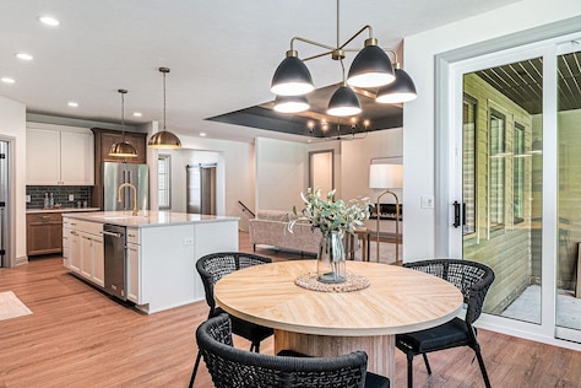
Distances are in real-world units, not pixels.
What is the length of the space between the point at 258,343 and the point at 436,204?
1.97m

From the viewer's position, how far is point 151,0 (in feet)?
8.83

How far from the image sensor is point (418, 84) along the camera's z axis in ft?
11.0

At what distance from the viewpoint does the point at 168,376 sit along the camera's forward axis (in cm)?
241

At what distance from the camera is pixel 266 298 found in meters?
1.57

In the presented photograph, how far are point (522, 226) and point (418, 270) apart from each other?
132cm

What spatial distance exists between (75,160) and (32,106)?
119cm

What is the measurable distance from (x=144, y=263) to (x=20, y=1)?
231 cm

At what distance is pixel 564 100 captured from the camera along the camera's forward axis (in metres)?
2.84

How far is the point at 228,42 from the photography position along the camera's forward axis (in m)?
3.48

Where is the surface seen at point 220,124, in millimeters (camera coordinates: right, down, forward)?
(-1440, -1400, 7571)

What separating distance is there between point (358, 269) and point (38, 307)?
3.43 metres

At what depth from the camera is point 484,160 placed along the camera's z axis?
325 cm

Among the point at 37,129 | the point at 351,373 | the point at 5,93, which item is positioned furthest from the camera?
the point at 37,129

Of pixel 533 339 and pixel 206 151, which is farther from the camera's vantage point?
pixel 206 151

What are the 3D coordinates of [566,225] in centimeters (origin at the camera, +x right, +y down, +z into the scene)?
(203, 23, 285)

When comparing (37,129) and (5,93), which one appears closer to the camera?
(5,93)

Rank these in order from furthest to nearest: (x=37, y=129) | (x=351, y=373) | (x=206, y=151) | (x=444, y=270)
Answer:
(x=206, y=151) > (x=37, y=129) > (x=444, y=270) > (x=351, y=373)

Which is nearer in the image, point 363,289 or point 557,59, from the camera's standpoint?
point 363,289

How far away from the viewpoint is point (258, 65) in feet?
13.6

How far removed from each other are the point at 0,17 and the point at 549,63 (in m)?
4.20

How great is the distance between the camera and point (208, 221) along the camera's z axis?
4093 millimetres

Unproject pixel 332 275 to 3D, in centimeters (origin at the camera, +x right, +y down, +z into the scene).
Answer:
(21, 41, 188)
